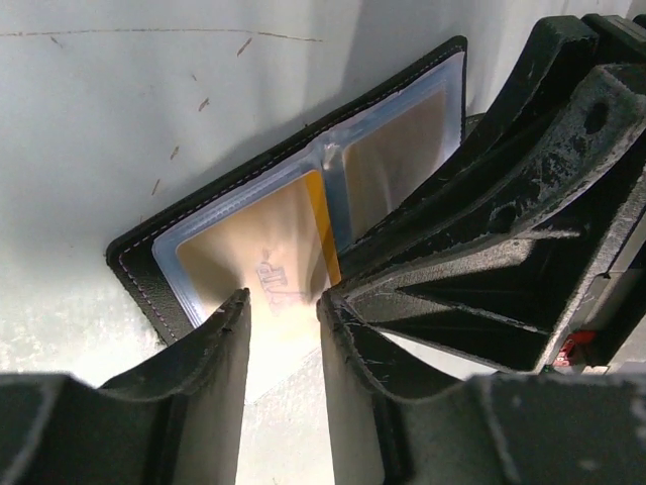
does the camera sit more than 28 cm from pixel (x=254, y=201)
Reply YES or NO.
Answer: NO
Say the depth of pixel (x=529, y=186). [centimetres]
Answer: Close to 12.0 cm.
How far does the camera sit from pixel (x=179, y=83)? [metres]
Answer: Depth: 0.111 m.
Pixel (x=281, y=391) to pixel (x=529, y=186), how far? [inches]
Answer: Around 5.9 in, point to point.
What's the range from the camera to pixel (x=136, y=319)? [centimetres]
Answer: Pixel (x=136, y=319) sits about 13.6 cm away.
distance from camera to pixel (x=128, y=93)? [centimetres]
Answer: About 10.3 cm.
